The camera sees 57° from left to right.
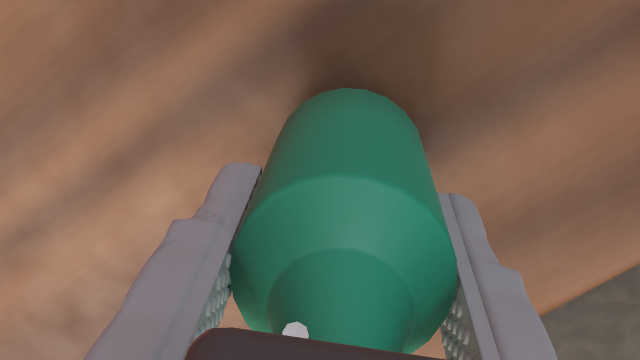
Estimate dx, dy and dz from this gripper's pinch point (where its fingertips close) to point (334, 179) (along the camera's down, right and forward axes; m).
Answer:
(-0.007, -0.004, -0.054)

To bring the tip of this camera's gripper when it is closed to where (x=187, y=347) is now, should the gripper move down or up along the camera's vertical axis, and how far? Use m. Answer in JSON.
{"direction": "down", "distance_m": 0.020}

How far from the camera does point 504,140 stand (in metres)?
0.197

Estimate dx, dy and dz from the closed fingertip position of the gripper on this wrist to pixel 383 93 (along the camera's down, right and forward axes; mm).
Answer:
(-35, 14, 25)

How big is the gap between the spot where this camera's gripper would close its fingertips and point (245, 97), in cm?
5.5

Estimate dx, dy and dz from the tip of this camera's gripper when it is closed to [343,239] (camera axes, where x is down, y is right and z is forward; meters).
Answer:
(0.004, -0.003, -0.060)

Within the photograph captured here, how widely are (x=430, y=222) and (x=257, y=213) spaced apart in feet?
0.112

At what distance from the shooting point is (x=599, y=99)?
7.48 inches

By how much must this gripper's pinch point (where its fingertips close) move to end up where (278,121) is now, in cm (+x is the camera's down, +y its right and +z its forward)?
(-2.7, -2.1, 3.1)

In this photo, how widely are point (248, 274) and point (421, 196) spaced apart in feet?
0.125

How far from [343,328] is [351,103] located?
0.084 metres

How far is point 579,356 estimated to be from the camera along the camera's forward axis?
1.170 meters

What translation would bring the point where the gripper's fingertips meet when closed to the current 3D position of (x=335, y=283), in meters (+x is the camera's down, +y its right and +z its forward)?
(0.011, -0.004, -0.067)

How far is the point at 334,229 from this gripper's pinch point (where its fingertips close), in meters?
0.059

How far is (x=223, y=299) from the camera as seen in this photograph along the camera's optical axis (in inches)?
4.79

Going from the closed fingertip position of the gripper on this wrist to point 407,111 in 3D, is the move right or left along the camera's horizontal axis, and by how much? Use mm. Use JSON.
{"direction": "right", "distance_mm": 22}

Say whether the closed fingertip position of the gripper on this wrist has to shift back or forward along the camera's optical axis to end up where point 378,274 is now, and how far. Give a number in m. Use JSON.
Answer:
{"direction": "back", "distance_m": 0.063}

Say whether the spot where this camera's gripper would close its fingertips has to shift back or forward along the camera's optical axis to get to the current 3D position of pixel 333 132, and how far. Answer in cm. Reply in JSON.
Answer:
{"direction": "back", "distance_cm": 2.8}

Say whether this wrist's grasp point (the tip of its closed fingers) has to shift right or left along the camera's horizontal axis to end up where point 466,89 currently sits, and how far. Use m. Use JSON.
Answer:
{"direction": "right", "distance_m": 0.040}

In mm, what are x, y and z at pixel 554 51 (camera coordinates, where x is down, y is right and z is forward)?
(-40, 73, 185)
